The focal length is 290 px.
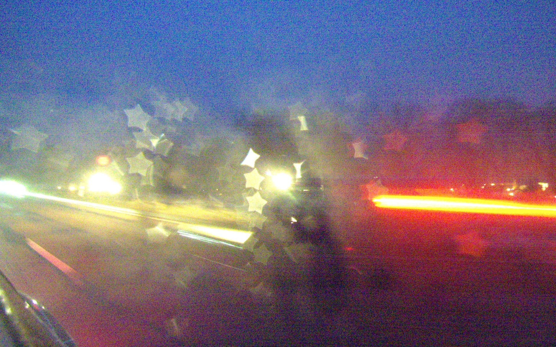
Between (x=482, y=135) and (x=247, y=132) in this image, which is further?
(x=247, y=132)

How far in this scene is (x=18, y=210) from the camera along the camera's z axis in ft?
48.4

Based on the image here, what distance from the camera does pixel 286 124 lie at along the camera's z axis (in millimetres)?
65338

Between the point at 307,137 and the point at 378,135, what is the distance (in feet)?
51.3

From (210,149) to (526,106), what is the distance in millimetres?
65273

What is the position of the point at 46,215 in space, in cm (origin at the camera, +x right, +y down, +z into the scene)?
(-955, 176, 1213)

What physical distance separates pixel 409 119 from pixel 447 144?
8980 millimetres

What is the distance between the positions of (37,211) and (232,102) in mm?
16366

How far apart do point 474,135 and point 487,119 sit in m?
3.06

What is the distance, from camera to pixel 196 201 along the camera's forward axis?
56.8 ft

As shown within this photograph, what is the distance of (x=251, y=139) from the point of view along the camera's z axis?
203 feet

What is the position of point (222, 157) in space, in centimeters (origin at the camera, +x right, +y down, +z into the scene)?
(-1320, -372, 7512)

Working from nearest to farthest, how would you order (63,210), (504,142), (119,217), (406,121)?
(119,217) → (63,210) → (504,142) → (406,121)

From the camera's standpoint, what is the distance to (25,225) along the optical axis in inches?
377

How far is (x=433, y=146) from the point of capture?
170 feet

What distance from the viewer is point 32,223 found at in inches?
389

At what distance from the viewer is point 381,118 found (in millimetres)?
57202

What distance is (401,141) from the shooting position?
57945mm

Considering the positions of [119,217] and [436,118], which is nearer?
[119,217]

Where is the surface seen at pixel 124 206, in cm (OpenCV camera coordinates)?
(-672, 150, 1302)

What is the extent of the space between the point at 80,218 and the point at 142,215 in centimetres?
221

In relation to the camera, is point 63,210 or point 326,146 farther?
point 326,146

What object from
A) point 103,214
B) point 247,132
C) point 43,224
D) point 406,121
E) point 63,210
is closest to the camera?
point 43,224
